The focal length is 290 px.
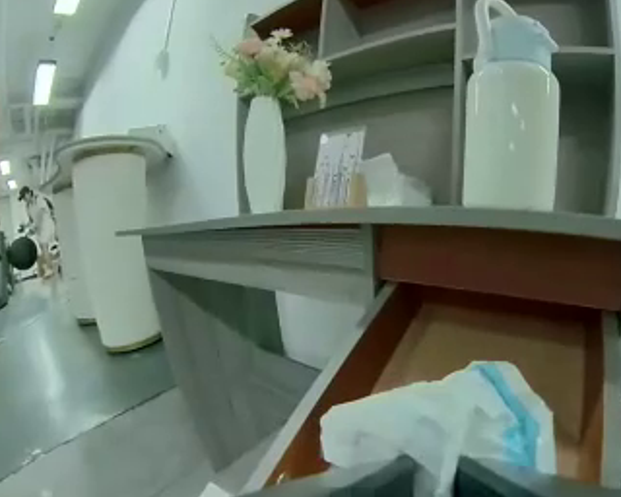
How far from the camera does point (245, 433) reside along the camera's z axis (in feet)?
2.84

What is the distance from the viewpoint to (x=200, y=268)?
0.50 meters

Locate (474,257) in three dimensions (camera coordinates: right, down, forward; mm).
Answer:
(120, 3, 196)

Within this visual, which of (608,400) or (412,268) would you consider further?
(412,268)

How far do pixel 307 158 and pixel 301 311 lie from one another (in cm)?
43.8

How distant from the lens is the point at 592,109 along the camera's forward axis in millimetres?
356

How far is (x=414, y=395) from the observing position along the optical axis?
0.310 feet

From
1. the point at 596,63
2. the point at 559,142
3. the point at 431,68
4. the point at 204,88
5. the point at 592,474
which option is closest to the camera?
the point at 592,474

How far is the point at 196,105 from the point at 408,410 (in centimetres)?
148.0

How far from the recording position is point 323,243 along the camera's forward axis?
0.29 metres

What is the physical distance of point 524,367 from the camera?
0.596 feet

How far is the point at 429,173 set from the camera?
60.4 cm

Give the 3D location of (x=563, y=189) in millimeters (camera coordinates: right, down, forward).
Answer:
(445, -137, 407)

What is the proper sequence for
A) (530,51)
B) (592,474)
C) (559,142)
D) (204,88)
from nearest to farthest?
(592,474), (530,51), (559,142), (204,88)

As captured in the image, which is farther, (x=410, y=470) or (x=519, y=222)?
(x=519, y=222)

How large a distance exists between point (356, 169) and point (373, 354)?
319 mm

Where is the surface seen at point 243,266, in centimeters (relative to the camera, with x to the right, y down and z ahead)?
(-8.7, 2.3, 40.2)

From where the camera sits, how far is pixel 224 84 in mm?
1142

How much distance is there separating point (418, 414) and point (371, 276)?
175 mm

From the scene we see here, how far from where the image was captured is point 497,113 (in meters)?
0.20

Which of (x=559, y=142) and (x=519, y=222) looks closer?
(x=519, y=222)

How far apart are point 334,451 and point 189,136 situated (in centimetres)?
148.8

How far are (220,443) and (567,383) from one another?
3.151 feet
